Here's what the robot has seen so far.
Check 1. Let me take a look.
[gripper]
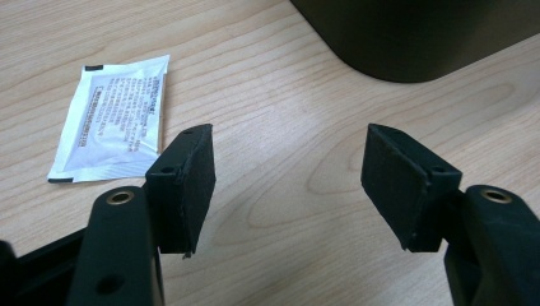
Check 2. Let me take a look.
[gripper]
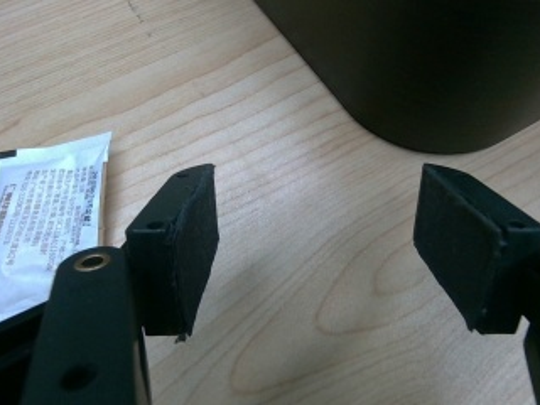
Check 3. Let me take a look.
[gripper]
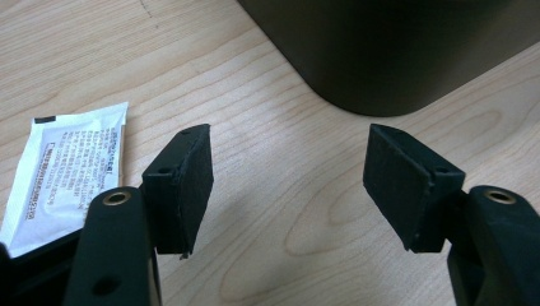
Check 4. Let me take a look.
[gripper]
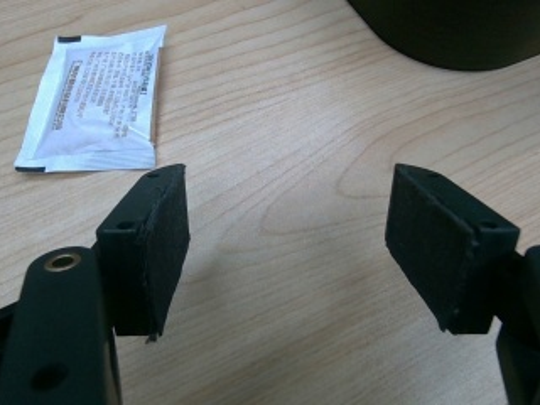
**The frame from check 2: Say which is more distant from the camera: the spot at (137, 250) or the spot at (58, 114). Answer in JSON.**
{"result": "spot at (58, 114)"}

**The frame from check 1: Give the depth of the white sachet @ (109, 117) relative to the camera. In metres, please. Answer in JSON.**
{"result_m": 0.130}

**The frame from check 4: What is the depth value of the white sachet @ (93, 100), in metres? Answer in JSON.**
{"result_m": 0.136}

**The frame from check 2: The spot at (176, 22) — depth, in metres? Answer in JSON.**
{"result_m": 0.173}

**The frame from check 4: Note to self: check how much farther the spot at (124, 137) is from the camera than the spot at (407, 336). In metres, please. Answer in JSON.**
{"result_m": 0.023}

